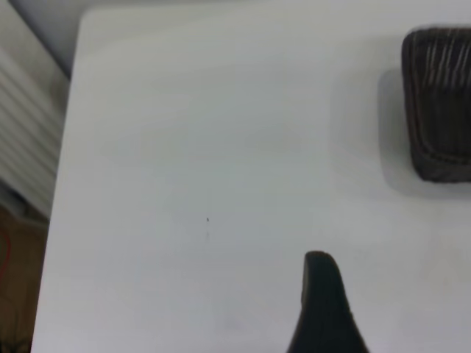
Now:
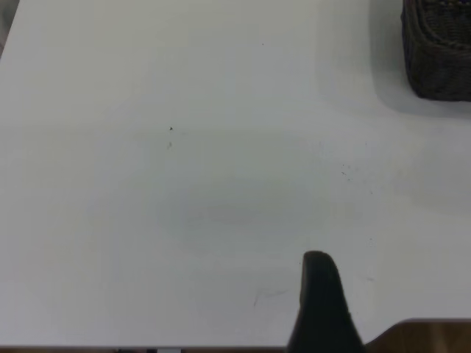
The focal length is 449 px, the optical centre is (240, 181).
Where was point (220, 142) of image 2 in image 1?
[249, 230]
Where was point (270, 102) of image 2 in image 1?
[290, 189]
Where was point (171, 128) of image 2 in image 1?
[208, 218]
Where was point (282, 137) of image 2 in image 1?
[302, 223]
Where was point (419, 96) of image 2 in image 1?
[423, 179]
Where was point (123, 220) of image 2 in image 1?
[173, 306]
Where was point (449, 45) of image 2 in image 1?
[443, 157]
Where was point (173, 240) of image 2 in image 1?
[215, 323]
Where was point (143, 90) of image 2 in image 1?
[181, 182]
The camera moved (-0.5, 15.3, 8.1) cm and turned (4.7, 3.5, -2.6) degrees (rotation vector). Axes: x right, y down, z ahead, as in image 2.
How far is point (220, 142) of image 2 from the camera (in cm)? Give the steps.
Match in image 1: (249, 230)
Lens distortion: small
Without the rotation = (249, 230) rotated by (-4.7, -3.5, 2.6) degrees = (218, 267)
Shift in y = 267 - 142 = 125 px
Pixels from centre = 267 - 181 = 86 px
Depth = (focal length * move down - pixels from centre * move ahead) / shift = (449 * 15.3 - 86 * 8.1) / 125 = (6869.7 - 696.6) / 125 = 6173.1 / 125 = 49.4 cm
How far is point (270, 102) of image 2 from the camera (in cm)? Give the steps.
Match in image 1: (290, 189)
Lens distortion: small
Without the rotation = (290, 189) rotated by (-4.7, -3.5, 2.6) degrees = (261, 227)
Shift in y = 227 - 102 = 125 px
Pixels from centre = 227 - 181 = 46 px
Depth = (focal length * move down - pixels from centre * move ahead) / shift = (449 * 15.3 - 46 * 8.1) / 125 = (6869.7 - 372.6) / 125 = 6497.1 / 125 = 52.0 cm
